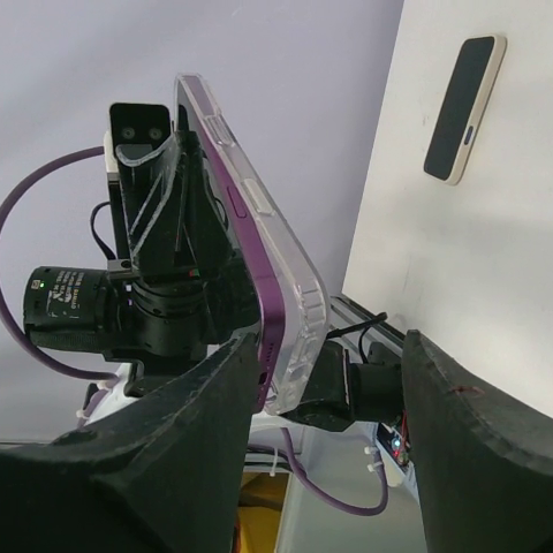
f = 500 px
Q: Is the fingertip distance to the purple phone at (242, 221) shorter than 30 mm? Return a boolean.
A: false
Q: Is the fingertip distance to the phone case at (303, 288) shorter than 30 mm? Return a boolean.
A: true
